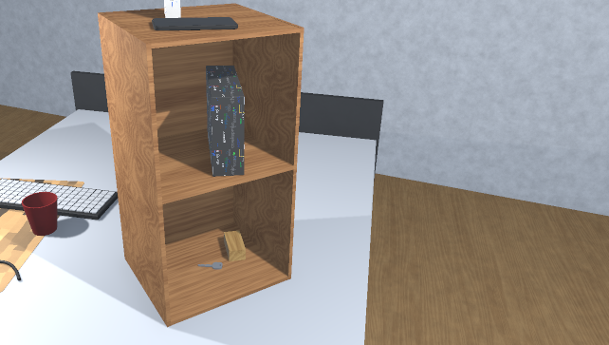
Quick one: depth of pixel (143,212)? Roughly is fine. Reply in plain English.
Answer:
Approximately 1.0 meters.
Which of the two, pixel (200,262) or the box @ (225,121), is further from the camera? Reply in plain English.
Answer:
Pixel (200,262) sits farther back.
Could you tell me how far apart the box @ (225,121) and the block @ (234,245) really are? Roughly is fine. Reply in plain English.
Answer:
It's about 0.4 meters.
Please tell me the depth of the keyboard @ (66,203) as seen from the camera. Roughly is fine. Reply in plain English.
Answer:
Estimated at 1.4 meters.
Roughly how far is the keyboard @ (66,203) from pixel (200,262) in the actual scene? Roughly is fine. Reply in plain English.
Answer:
Close to 0.4 meters.
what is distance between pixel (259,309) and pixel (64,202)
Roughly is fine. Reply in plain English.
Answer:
0.6 meters or so.
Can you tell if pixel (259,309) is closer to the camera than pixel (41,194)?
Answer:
yep
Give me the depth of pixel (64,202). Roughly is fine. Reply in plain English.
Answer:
1.4 meters, roughly.
